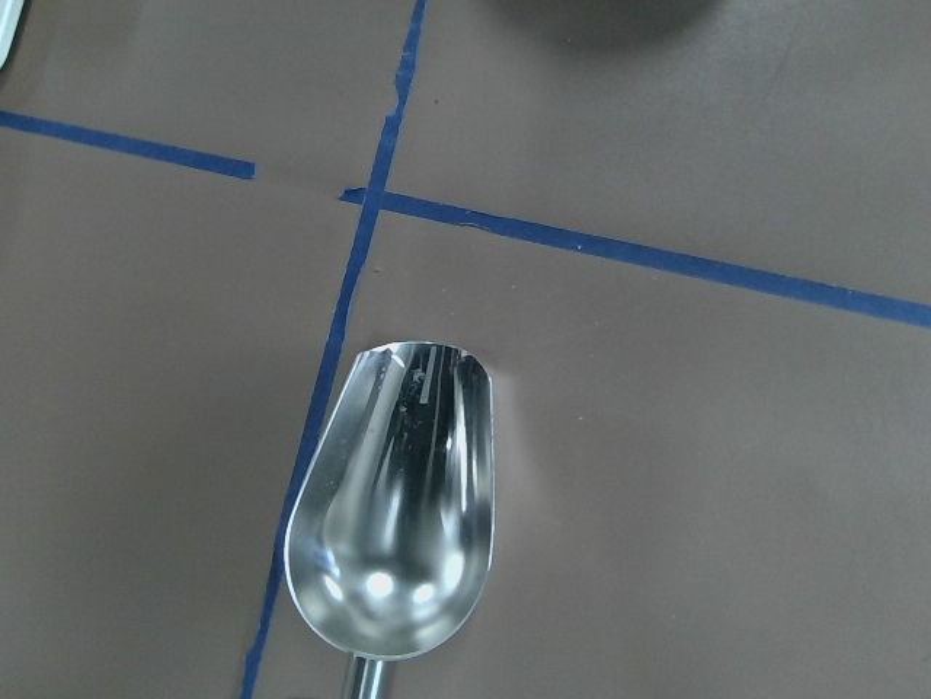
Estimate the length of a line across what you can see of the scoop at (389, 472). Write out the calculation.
True span ≈ 15.1 cm
Endpoints: (389, 344), (389, 660)
Span in the image = 660 - 344 = 316 px
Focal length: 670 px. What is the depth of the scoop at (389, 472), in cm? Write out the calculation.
Depth = focal length × true span / span in the image = 670 × 15.1 / 316 = 32.0 cm
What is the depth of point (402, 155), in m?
0.36
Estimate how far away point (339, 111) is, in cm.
37.0
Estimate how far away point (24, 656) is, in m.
0.39
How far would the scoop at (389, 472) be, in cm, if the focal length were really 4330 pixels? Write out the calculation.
Depth = focal length × true span / span in the image = 4330 × 15.1 / 316 = 206.9 cm
